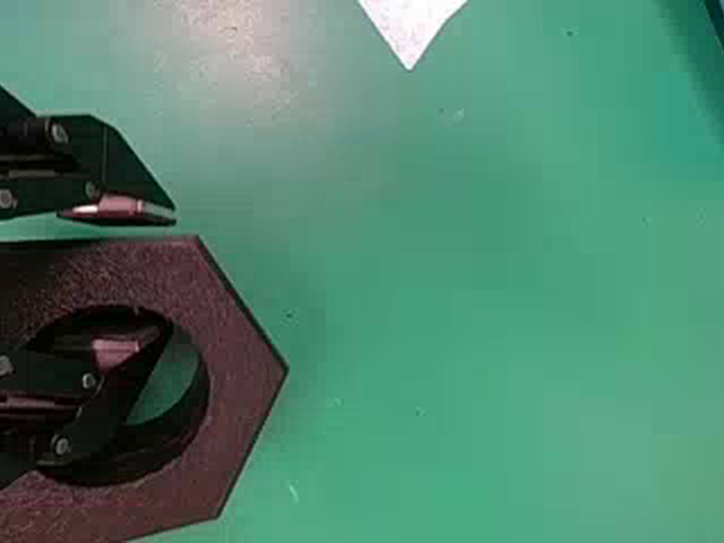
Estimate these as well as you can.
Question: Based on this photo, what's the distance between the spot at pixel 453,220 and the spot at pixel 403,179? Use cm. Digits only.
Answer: 3.2

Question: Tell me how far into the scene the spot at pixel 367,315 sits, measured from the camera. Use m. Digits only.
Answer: 0.217

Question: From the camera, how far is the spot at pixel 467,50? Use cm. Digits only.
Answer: 23.1

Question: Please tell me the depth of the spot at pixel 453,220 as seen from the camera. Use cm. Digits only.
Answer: 23.3

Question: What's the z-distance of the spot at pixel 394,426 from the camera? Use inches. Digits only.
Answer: 8.9

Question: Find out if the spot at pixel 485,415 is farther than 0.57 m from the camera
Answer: Nope.

